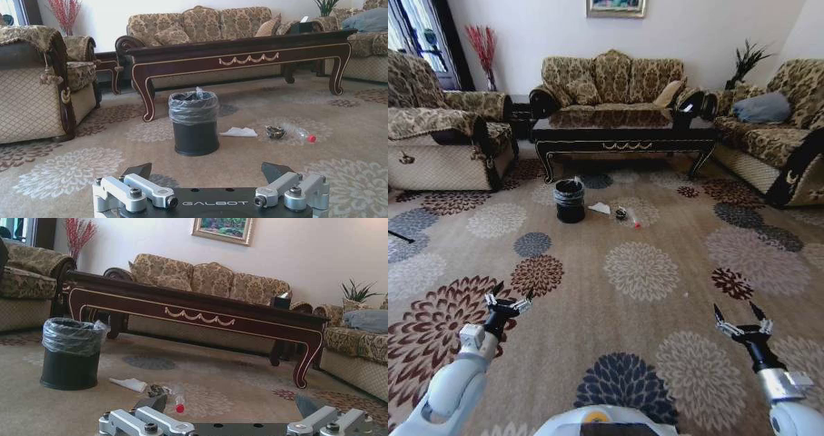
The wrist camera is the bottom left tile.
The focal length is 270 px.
<question>Depth check: which is nearer the camera, the dark-brown table at <195, 311> or the black trash bin at <70, 353>?</question>
<answer>the black trash bin</answer>
<question>I'd like the real length of the black trash bin at <70, 353>, please. (in centimetres)</question>
<answer>about 31.1 centimeters</answer>
<question>i need the depth for the red cap at <180, 409>
(in centimetres)</question>
<answer>about 104.5 centimeters</answer>
